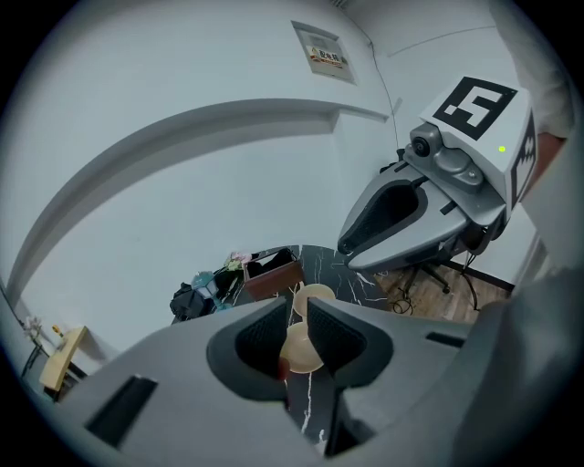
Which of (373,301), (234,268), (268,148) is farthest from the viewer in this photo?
(268,148)

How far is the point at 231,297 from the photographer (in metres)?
0.489

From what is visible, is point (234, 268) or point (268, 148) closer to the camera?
point (234, 268)

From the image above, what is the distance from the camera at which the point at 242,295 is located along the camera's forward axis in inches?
19.27

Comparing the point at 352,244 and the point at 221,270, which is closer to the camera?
the point at 352,244

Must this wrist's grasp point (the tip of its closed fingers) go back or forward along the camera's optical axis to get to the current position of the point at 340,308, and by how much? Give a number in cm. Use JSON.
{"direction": "back", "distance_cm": 3.0}

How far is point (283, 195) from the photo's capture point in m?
0.796

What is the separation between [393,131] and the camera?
0.914 metres

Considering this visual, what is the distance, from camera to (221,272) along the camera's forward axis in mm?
592

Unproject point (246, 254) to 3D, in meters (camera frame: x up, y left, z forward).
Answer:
(-0.107, 0.220, 0.626)

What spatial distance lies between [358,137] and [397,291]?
51.23 inches

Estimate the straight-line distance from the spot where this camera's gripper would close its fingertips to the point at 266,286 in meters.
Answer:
0.379

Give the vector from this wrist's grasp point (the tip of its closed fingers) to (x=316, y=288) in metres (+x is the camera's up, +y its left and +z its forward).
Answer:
(-0.119, -0.060, 0.284)

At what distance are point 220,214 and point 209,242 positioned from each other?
15.9cm

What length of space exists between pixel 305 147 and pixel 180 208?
0.784 metres

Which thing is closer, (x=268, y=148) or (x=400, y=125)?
(x=268, y=148)

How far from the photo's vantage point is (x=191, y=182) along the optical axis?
0.561 metres

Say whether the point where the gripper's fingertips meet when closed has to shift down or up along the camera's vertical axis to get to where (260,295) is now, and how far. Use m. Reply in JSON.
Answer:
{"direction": "down", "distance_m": 0.170}

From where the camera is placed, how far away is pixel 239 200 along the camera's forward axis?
2.267ft

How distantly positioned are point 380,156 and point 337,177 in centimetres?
47.1

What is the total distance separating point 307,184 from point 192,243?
2.457 feet

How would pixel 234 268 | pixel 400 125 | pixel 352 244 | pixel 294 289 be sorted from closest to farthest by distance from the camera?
pixel 352 244, pixel 294 289, pixel 234 268, pixel 400 125

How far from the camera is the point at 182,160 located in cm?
51.3

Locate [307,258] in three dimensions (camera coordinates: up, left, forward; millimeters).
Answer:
(-125, -62, 621)

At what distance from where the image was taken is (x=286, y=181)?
78.1cm

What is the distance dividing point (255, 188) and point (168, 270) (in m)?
0.663

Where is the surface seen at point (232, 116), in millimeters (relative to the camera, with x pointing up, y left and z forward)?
(583, 310, 542)
